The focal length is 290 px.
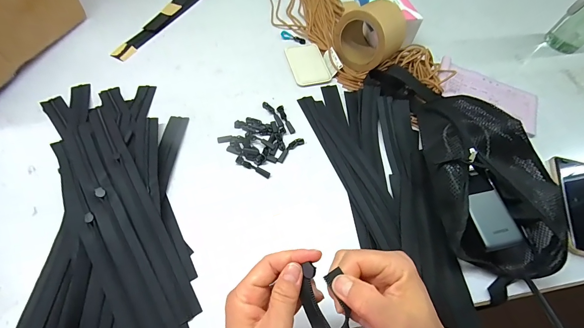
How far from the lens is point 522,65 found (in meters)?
0.619

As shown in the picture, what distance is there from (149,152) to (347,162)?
29.5 centimetres

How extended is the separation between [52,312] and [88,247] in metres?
0.079

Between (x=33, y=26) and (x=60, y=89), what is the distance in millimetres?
113

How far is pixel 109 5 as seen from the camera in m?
0.596

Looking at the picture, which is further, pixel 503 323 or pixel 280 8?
pixel 503 323

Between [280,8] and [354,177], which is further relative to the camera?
[280,8]

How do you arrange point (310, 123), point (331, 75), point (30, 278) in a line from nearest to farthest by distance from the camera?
point (30, 278)
point (310, 123)
point (331, 75)

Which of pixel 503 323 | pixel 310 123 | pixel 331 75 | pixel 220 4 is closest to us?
pixel 310 123

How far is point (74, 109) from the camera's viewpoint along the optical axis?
46.5 cm

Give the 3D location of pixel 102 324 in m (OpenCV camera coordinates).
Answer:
(-0.210, 0.178, 0.317)

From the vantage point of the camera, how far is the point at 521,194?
0.370 metres

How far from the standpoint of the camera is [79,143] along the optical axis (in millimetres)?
395

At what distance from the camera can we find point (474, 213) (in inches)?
14.71

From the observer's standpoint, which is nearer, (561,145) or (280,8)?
(561,145)

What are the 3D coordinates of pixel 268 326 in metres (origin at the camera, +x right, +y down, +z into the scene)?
(-0.018, 0.123, 0.217)

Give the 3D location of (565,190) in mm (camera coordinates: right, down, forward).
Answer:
(426, 41, 442)

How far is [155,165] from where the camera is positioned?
0.408 meters

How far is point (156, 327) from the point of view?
12.67 inches

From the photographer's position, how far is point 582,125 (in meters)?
0.514

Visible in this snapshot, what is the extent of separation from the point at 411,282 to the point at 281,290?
0.342 feet

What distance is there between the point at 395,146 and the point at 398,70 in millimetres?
147

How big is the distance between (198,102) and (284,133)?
16.0cm
